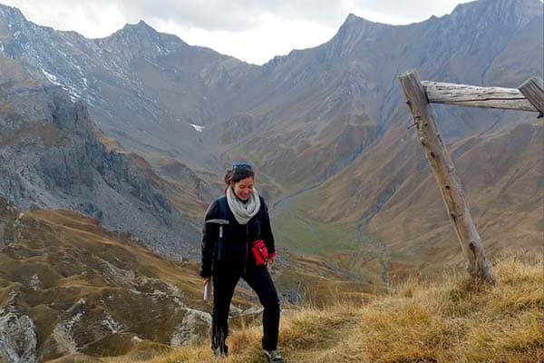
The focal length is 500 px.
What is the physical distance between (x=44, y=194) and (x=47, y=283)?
44.0 meters

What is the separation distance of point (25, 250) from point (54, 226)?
9.29 m

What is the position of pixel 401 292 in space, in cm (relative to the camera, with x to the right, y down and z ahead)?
(223, 192, 867)

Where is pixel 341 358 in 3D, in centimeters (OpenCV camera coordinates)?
(84, 215, 610)

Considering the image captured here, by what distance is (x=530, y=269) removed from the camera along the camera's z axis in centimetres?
782

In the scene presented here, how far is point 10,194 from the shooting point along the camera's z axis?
61.3 m

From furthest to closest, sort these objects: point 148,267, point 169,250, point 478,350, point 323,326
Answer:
point 169,250
point 148,267
point 323,326
point 478,350

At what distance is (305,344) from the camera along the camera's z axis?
7.25 meters

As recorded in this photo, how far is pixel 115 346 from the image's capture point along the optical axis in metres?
22.4

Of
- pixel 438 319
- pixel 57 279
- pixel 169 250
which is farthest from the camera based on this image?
pixel 169 250

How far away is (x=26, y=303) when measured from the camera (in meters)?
26.3

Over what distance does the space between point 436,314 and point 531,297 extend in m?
1.17

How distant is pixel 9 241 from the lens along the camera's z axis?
39281mm

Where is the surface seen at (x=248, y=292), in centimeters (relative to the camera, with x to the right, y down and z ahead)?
(-233, 1118, 5053)

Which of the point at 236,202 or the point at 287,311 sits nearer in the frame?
the point at 236,202

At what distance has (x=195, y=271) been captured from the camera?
184 ft

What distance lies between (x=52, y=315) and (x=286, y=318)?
809 inches

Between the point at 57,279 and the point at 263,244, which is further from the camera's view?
the point at 57,279

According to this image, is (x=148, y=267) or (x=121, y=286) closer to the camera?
(x=121, y=286)

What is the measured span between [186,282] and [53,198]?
1406 inches

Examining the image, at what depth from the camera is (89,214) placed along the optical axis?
7256cm

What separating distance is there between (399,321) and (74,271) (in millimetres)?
30768

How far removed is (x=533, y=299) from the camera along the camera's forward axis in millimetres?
6219
